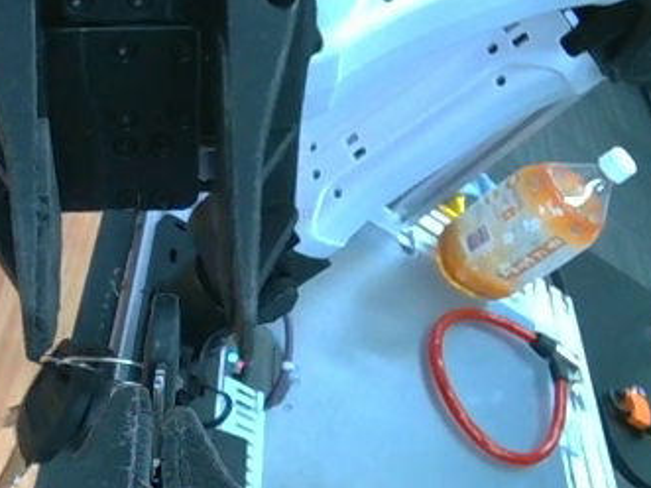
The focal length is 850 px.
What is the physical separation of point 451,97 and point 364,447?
0.331 m

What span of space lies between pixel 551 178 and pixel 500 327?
175 mm

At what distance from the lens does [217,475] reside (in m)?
0.103

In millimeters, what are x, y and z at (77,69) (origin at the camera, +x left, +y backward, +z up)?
(62, -208, 44)

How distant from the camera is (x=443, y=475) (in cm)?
76.4

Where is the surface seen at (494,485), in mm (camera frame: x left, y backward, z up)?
(-151, -808, -223)

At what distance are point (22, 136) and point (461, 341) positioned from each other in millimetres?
773

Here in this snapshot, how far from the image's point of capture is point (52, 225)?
6.61 inches

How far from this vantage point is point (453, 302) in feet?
3.090

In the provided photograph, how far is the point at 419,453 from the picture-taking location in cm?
75.8

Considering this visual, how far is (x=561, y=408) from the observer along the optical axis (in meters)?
0.943

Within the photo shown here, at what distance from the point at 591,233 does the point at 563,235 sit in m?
0.032

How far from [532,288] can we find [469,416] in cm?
30.8

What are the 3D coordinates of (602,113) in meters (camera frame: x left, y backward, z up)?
(-1.362, -4.694, 0.648)

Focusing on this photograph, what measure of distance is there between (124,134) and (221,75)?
37 millimetres

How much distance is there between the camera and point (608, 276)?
4.255 feet

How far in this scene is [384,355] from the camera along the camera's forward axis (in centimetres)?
80.7

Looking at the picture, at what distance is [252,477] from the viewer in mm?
610
